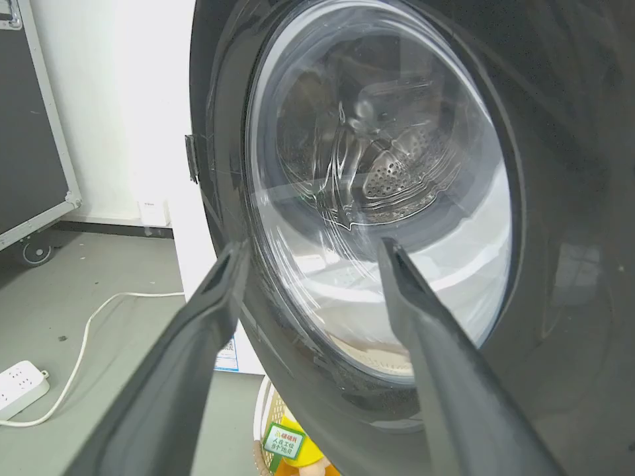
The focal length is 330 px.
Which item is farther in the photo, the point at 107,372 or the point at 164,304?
the point at 164,304

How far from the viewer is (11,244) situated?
0.86 metres

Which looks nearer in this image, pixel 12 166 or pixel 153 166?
pixel 12 166

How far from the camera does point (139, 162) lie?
103.3 cm

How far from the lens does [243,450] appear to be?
55.1cm

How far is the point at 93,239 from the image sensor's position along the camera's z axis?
1.16m

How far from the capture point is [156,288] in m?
0.93

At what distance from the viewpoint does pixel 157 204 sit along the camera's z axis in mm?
1097

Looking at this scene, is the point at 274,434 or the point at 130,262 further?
the point at 130,262

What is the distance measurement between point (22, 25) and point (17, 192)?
1.418 feet

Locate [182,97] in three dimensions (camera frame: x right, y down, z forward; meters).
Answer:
(-0.168, -0.174, 0.397)

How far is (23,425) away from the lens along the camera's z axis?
574 mm

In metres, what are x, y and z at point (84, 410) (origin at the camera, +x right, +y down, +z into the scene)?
(-0.442, 0.329, 0.608)

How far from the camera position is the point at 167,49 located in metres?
0.38

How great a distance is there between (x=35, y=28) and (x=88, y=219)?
603 mm

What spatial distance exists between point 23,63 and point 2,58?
0.06m

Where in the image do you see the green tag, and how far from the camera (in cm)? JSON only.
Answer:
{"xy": [284, 441], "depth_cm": 43.4}

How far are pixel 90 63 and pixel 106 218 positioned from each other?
512mm
